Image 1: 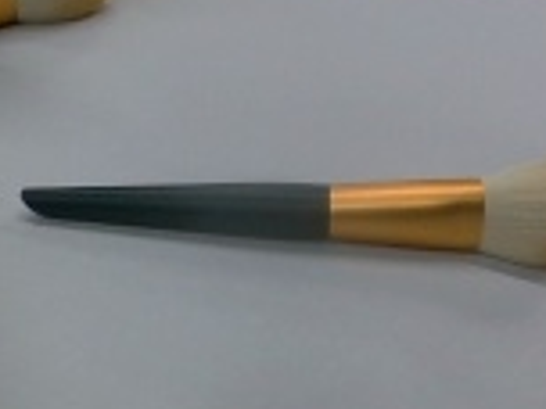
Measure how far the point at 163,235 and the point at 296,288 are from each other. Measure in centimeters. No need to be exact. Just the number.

5

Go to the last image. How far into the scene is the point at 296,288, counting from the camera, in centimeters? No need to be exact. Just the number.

23

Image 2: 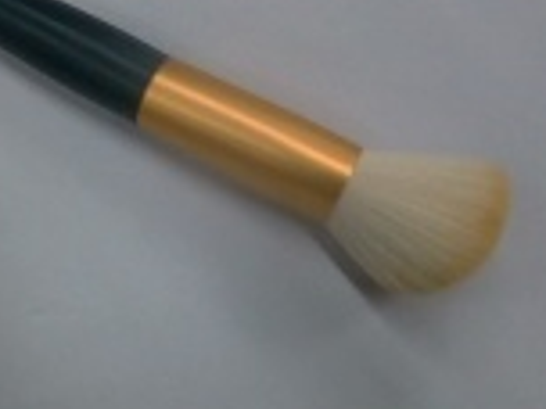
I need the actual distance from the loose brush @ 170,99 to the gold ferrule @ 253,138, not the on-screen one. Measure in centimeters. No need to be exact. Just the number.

2

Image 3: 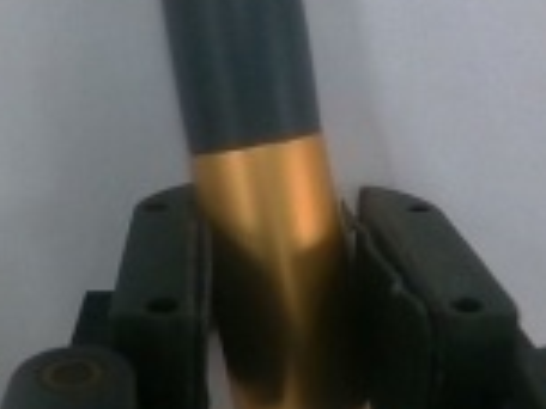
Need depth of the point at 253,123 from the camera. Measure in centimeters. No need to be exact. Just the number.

8

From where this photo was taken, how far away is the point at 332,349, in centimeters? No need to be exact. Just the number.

9

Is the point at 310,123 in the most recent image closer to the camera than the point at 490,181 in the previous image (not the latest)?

yes

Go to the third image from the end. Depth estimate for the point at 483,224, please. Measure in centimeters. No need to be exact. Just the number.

24

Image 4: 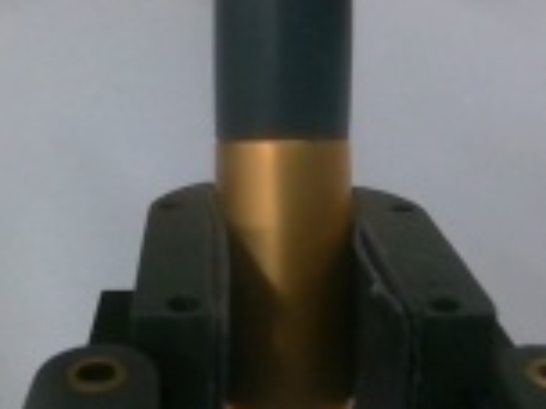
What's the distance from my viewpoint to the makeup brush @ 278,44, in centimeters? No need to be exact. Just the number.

8

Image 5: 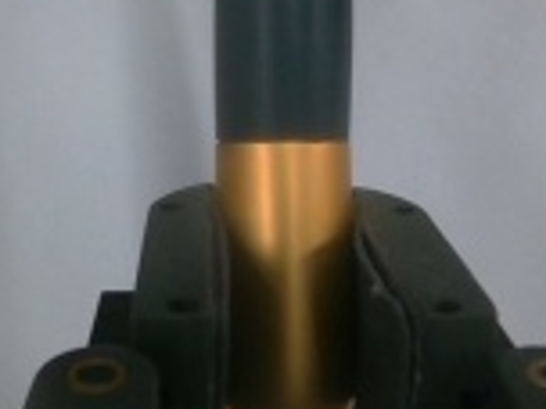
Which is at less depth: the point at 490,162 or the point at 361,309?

point at 361,309

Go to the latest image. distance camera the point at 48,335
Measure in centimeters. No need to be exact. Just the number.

17

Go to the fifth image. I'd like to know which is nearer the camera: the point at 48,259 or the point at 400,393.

point at 400,393

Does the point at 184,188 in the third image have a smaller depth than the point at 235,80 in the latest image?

no

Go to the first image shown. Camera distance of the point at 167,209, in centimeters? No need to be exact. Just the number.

24

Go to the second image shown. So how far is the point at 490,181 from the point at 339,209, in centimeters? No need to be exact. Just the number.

3

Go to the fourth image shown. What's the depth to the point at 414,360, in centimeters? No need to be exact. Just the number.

7

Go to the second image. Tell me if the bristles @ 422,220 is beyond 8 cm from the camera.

yes

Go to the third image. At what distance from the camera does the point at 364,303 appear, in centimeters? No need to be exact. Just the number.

9

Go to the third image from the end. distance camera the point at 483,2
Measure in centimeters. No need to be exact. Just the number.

10

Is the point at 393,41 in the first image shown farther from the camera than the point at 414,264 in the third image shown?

yes

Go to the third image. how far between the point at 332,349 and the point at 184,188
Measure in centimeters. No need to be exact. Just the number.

3

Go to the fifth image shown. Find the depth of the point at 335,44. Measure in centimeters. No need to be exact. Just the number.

8

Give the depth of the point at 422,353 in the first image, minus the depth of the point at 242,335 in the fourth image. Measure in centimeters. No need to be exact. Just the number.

12

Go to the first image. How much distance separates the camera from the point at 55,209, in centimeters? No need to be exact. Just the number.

25

